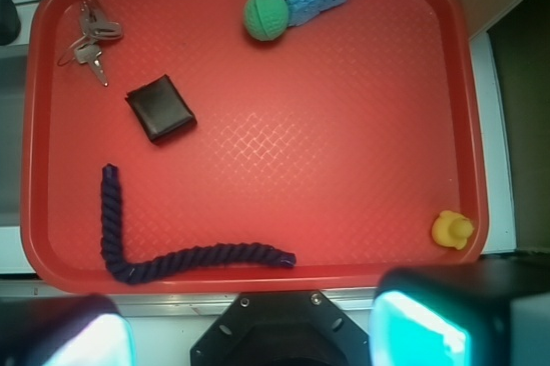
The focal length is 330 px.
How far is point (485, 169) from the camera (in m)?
0.289
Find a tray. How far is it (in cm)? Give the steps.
Pixel: (335, 140)
Opposite edges: (24, 131), (478, 122)
Apparent size = √((478 − 24)² + (131 − 122)²) = 454 px
Physical size ≈ 40.8 cm
Depth = focal length × physical size ÷ apparent size = 330 × 40.8 ÷ 454 = 29.7 cm
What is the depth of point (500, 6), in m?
0.256
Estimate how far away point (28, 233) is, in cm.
27.4
